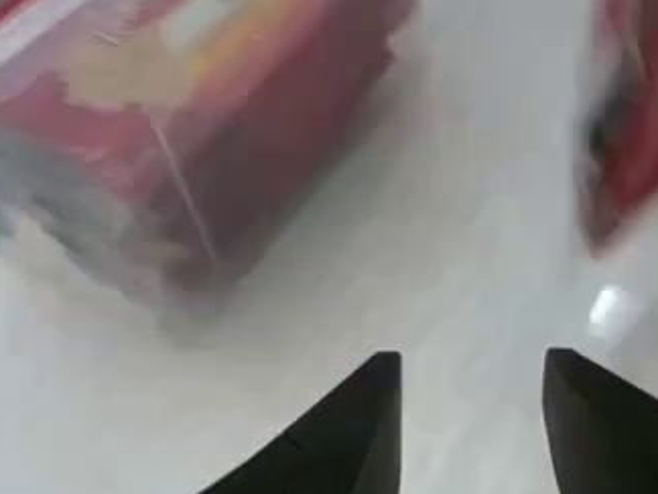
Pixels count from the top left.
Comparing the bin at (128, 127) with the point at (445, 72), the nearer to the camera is the bin at (128, 127).
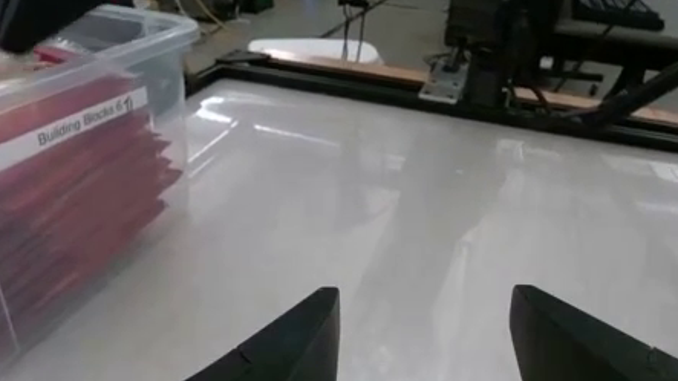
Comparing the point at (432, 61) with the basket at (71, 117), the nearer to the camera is the basket at (71, 117).
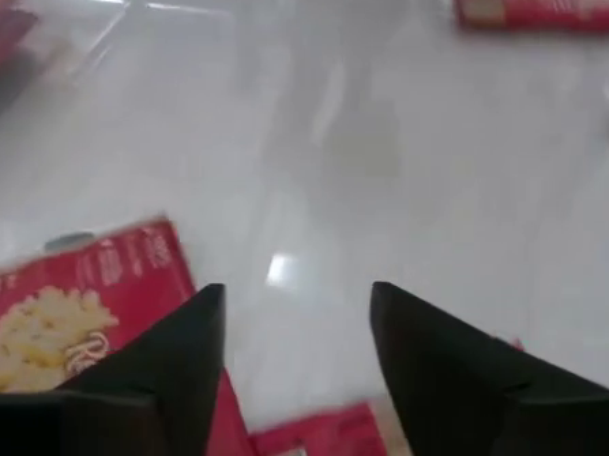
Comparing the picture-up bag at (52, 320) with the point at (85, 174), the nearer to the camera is the picture-up bag at (52, 320).
